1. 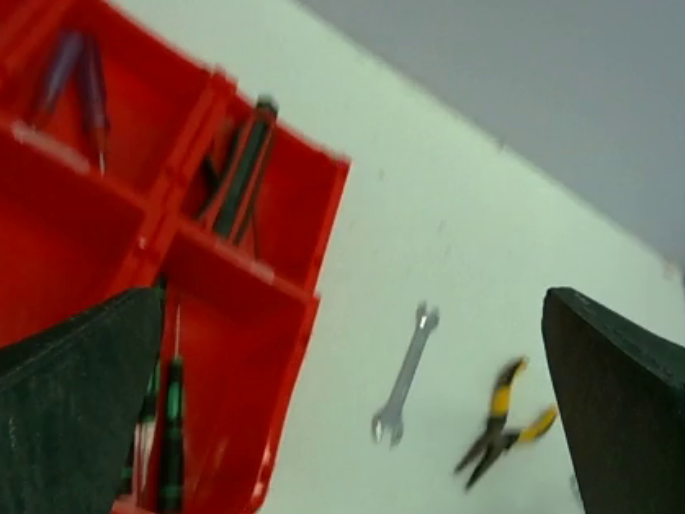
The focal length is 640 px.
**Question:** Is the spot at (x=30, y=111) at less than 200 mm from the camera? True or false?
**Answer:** false

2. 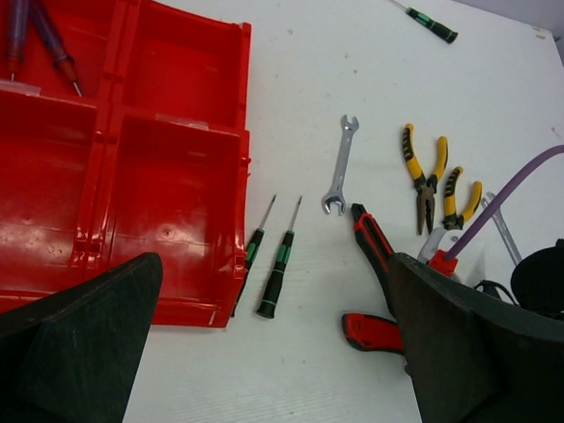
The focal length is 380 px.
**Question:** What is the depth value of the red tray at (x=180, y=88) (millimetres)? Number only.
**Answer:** 433

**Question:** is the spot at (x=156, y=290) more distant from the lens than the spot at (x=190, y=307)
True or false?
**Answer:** false

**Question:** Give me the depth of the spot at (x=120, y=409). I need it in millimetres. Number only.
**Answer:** 114

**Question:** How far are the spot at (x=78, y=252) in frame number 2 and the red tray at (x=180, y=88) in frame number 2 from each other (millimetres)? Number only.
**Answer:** 234

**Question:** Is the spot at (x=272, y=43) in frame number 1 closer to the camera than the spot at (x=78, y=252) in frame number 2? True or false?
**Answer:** false

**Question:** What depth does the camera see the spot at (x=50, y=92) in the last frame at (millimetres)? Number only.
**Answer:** 299

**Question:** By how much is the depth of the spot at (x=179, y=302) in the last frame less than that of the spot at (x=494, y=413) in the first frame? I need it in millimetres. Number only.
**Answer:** 296

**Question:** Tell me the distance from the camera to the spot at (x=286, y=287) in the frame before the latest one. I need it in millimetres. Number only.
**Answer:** 425

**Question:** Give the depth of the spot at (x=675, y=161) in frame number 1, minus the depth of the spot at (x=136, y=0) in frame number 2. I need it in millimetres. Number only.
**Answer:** 454

